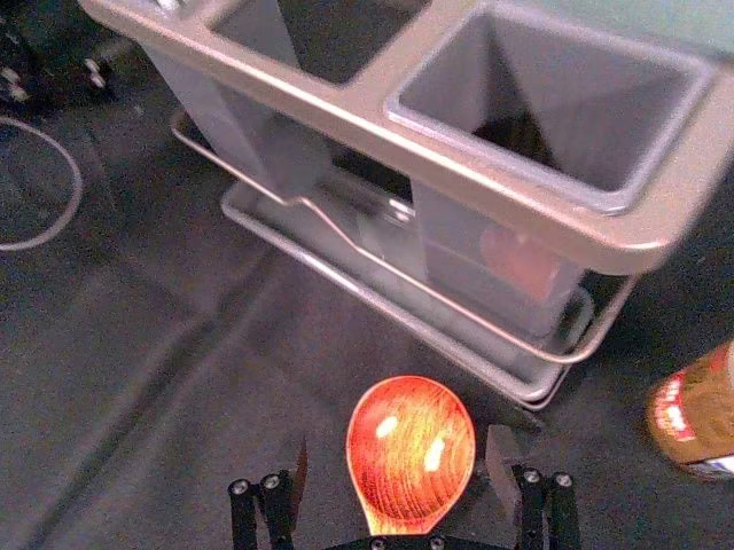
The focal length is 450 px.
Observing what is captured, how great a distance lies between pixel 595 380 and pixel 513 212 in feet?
0.54

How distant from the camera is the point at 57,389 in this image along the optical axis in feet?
0.92

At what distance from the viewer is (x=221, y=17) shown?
0.15 m

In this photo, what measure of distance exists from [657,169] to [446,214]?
0.199 feet

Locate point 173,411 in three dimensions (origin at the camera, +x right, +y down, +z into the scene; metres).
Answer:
(-0.112, 0.079, 0.261)

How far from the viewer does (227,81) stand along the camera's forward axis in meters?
0.15

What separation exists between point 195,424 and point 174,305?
80mm

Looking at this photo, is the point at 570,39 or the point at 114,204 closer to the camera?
the point at 570,39

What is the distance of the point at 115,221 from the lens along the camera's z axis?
1.088 feet

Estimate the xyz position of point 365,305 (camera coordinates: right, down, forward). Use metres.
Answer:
(-0.001, 0.017, 0.267)

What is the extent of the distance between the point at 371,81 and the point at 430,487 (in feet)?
0.55

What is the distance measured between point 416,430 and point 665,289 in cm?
15.8

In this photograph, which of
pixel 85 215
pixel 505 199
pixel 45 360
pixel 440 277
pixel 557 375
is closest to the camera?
pixel 505 199

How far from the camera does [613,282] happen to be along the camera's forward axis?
250 millimetres

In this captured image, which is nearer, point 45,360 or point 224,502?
point 224,502

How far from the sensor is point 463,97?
0.14 m

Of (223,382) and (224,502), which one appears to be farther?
(223,382)

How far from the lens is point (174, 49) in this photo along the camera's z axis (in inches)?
6.25

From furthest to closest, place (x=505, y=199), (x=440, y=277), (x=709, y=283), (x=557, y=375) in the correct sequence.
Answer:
(x=709, y=283)
(x=557, y=375)
(x=440, y=277)
(x=505, y=199)

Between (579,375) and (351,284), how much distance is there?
12.9 centimetres

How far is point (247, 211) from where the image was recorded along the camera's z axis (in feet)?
0.99

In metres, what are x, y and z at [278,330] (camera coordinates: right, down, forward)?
(-0.053, 0.033, 0.271)

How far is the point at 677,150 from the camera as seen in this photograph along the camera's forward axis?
0.10 meters
